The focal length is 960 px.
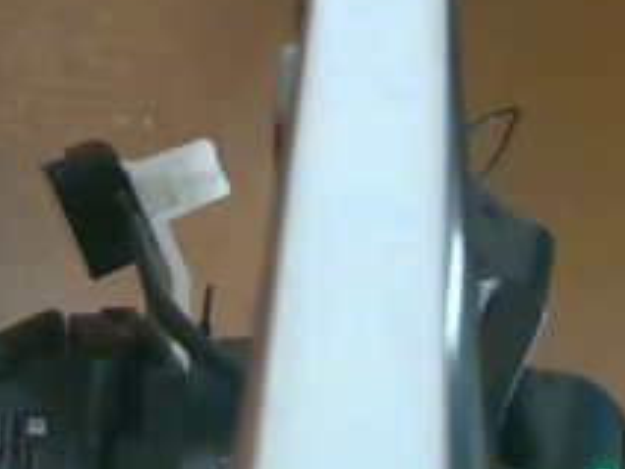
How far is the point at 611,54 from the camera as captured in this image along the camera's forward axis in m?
1.03

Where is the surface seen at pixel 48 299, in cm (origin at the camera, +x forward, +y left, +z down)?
(44.9, 11.7, 2.8)

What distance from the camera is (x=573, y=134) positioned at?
1049mm

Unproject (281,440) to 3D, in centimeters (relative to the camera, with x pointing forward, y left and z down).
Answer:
(7.3, 0.2, 1.5)

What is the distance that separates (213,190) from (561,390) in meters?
0.15

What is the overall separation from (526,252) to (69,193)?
0.492ft

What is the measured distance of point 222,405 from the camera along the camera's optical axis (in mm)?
317

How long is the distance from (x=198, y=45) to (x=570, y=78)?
0.61m

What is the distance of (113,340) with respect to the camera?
31.9 cm

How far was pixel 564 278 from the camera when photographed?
41.74 inches

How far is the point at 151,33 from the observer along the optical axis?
51.0cm

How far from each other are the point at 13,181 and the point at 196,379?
15.0 centimetres

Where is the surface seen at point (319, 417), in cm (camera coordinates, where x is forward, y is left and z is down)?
(7.4, -0.1, 1.3)

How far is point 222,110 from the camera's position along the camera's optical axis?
0.60 m

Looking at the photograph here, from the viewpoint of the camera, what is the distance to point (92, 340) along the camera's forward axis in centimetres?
31.7

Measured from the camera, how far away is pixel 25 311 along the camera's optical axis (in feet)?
1.42
